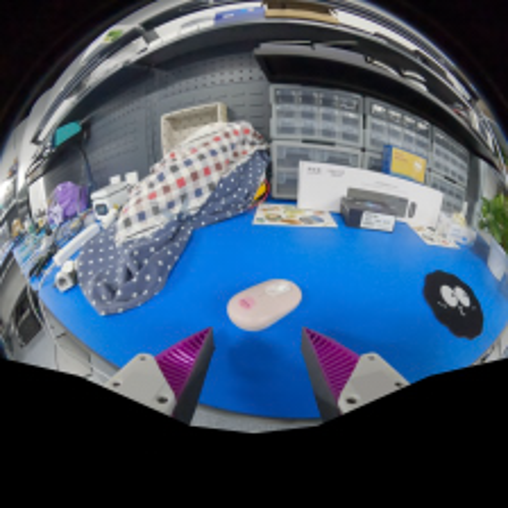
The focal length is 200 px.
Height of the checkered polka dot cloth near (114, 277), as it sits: 6 inches
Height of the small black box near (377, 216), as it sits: 2 inches
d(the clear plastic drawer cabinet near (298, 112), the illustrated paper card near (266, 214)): 13 inches
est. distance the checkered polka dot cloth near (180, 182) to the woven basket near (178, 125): 19 inches
